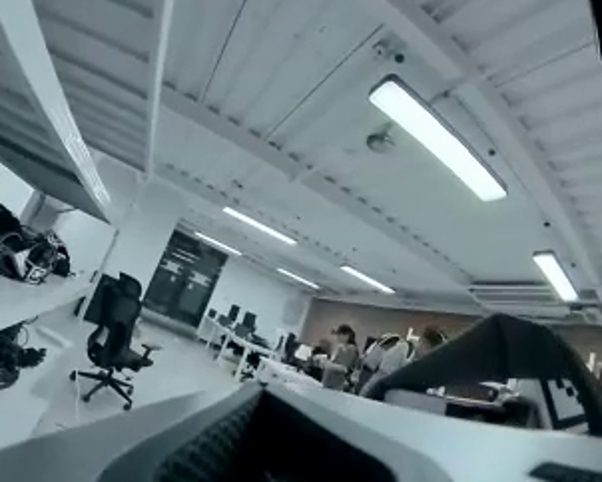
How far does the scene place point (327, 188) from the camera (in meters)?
3.430

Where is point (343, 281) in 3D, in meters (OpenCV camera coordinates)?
(0.753, 0.712, 5.223)

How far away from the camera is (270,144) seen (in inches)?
121.21

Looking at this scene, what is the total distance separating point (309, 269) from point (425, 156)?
305.2 cm

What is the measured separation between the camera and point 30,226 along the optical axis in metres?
1.514

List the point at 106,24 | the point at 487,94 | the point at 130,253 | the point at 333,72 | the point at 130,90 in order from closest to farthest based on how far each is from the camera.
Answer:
the point at 106,24
the point at 130,90
the point at 487,94
the point at 333,72
the point at 130,253

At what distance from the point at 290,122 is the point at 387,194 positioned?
4.371 ft

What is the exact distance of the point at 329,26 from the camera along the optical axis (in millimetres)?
1612

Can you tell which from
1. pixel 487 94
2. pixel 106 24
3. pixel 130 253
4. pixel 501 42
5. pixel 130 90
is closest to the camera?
pixel 106 24

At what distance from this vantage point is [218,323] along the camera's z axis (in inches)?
170.77

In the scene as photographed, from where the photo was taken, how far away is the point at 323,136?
2.696 m

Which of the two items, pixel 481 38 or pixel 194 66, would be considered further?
pixel 194 66

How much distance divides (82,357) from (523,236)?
5.146 m

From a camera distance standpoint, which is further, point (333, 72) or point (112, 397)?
point (112, 397)

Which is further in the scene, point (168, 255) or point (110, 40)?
point (168, 255)

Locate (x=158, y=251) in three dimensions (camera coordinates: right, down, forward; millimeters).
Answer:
(-2270, 175, 4455)

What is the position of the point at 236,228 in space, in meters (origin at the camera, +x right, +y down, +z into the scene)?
(-1.024, -0.209, 4.672)

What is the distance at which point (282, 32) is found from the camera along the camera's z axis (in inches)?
68.92

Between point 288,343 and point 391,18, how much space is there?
398.1 centimetres

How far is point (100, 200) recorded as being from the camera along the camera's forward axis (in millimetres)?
988

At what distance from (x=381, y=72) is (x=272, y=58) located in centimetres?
78.7

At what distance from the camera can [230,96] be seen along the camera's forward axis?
254.2 centimetres

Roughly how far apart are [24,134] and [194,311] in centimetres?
435.4
